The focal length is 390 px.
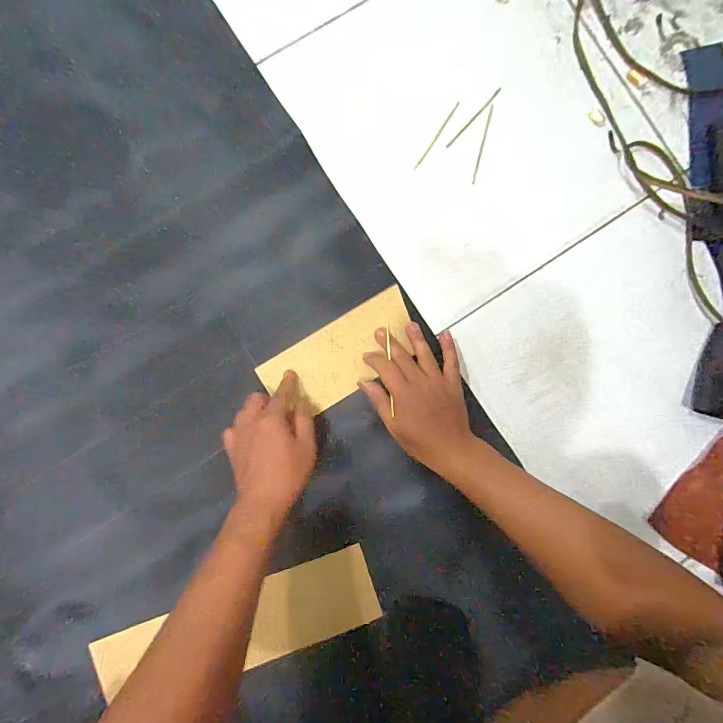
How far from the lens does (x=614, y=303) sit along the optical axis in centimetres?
50.8

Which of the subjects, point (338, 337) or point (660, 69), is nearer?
point (338, 337)

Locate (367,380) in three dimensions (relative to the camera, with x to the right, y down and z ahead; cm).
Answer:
(0.5, 2.3, 45.2)

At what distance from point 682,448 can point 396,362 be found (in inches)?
14.90

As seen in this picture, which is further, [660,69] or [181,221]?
[660,69]

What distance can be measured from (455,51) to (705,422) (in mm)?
559

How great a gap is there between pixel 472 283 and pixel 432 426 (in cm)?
19.5

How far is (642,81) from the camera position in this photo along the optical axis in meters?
0.530

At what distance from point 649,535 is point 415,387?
1.134 ft

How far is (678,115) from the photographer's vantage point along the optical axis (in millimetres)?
532

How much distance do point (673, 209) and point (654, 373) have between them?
20.6 centimetres

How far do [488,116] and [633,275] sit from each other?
27.0 cm

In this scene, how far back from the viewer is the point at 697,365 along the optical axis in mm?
516

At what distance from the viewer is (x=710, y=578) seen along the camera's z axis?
49.3 cm

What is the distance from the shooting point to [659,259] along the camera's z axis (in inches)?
20.53

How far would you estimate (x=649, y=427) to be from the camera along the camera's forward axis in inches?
20.12

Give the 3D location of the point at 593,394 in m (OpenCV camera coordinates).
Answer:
(0.292, 0.042, 0.511)

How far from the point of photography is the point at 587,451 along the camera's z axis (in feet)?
1.672

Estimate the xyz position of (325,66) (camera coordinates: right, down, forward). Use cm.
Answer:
(-4.7, -37.2, 50.5)

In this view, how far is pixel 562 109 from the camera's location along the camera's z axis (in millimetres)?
517
